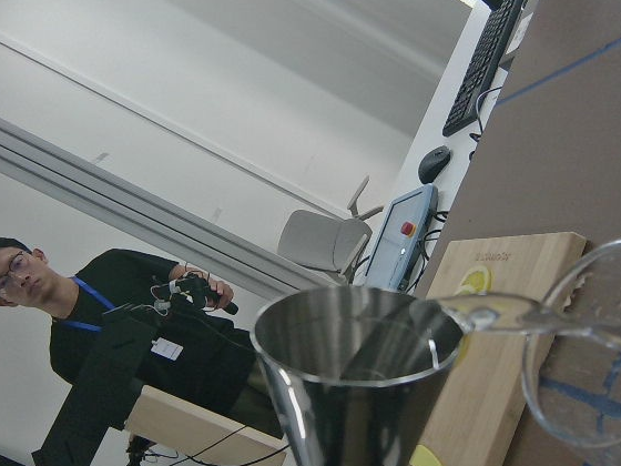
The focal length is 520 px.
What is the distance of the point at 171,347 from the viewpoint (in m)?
1.69

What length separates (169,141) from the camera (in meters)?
2.58

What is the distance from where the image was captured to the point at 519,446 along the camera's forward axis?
1.426ft

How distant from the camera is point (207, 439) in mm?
1271

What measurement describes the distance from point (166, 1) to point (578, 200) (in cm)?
260.1

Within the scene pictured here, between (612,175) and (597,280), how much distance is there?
37.6cm

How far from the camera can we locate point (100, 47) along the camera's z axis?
2533 millimetres

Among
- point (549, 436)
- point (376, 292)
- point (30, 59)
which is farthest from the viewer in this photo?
point (30, 59)

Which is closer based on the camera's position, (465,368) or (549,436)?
(549,436)

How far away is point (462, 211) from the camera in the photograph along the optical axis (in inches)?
29.47

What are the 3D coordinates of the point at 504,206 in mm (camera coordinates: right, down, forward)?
(242, -33, 645)

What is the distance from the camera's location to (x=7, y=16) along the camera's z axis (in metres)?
2.44

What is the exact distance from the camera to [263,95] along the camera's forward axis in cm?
270.6

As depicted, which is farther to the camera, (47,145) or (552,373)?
(47,145)

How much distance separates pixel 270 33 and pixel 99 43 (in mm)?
860

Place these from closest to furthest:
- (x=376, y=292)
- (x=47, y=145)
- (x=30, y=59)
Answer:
(x=376, y=292)
(x=47, y=145)
(x=30, y=59)

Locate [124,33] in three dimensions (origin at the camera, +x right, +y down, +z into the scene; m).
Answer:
(-0.928, -0.995, 2.564)

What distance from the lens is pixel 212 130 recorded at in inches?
103.62

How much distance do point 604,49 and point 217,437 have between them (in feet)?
3.74

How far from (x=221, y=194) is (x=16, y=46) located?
3.895 ft

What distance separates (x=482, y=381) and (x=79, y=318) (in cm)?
154.8

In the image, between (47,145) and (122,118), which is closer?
(47,145)

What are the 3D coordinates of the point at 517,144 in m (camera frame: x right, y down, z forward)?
(0.277, -0.118, 0.690)
